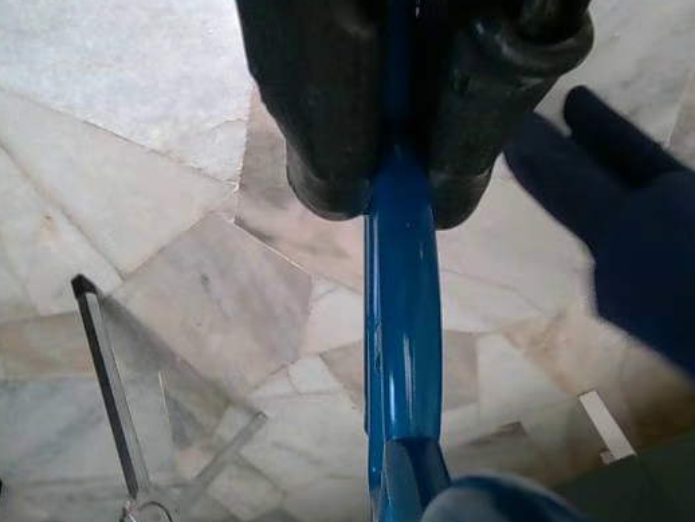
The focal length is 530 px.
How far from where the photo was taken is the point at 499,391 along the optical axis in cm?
110.1

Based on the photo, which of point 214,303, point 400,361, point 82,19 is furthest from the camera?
point 214,303

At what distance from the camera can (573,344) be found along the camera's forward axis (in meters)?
1.053

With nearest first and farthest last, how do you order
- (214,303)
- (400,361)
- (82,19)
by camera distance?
(400,361) < (82,19) < (214,303)

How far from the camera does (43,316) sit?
890 millimetres

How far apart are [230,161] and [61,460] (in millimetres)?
717

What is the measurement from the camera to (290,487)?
47.02 inches

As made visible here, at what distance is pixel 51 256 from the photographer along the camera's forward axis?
0.836 meters

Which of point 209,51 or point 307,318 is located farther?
point 307,318

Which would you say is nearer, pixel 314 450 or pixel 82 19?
pixel 82 19

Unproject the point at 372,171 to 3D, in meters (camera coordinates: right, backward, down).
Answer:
(0.004, -0.080, -0.013)

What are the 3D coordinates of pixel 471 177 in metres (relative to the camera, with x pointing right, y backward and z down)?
(0.019, -0.082, -0.013)

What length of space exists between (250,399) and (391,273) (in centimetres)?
101.0

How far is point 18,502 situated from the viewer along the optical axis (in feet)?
3.661

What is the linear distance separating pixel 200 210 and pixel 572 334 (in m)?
0.732

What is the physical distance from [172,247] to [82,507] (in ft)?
2.233

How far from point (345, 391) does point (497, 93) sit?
3.373 feet

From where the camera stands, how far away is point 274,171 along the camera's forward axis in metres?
0.793

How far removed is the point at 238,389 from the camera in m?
1.018

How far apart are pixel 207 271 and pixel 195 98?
0.279 meters

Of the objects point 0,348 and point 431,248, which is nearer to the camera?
point 431,248

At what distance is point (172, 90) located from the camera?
717 millimetres

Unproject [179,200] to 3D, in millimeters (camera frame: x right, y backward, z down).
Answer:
(-246, -804, -89)
